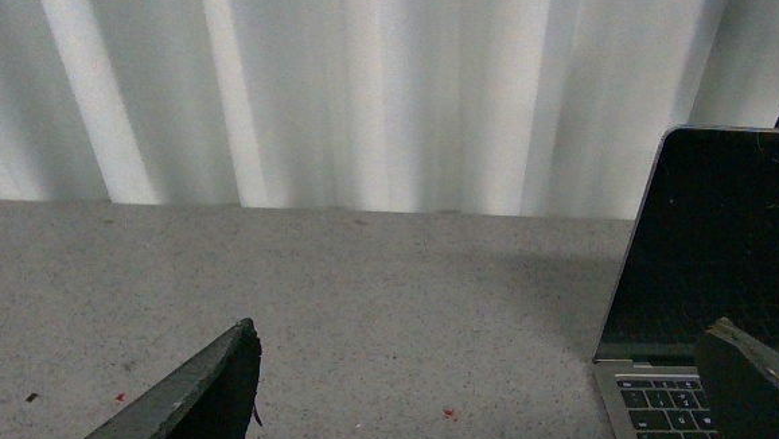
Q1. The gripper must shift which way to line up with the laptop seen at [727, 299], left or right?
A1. right

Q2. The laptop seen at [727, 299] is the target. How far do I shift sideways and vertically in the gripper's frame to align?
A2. 21.1cm right, then 17.3cm down

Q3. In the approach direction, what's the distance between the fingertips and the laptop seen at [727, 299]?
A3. about 23.5cm

